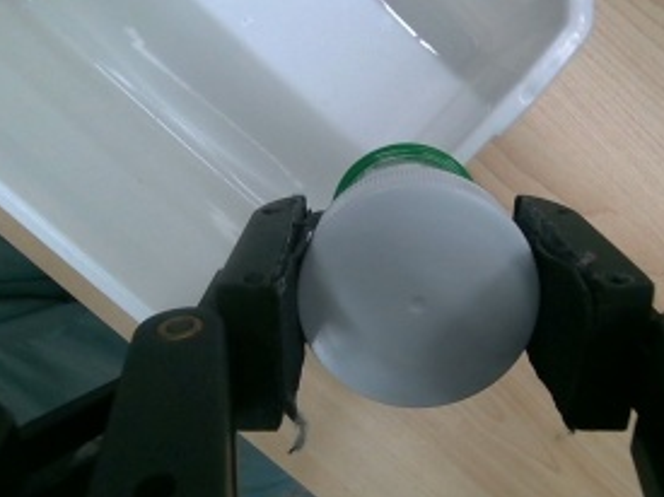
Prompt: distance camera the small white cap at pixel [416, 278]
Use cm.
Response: I'd estimate 8.4 cm.

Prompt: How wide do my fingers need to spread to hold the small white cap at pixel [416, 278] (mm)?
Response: Around 38 mm, I'd say.

